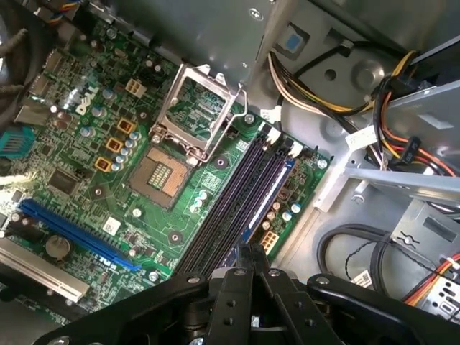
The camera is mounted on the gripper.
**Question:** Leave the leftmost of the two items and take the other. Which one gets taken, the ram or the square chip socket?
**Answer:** the ram

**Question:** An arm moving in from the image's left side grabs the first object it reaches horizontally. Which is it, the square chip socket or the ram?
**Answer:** the square chip socket

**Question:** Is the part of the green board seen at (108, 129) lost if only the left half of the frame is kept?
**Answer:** no

